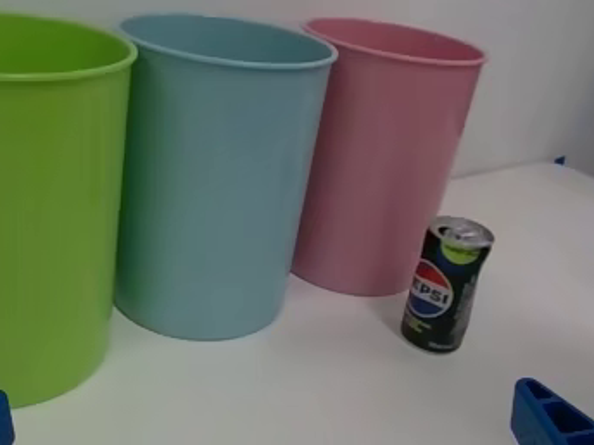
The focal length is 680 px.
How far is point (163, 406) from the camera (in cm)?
45.3
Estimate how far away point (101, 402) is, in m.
0.45
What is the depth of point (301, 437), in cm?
44.6
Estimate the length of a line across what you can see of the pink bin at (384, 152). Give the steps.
True size ≈ 26.6 cm
Opposite edges: (349, 294), (398, 25)
Apparent size = √((398 - 349)² + (294 - 25)²) = 273 px
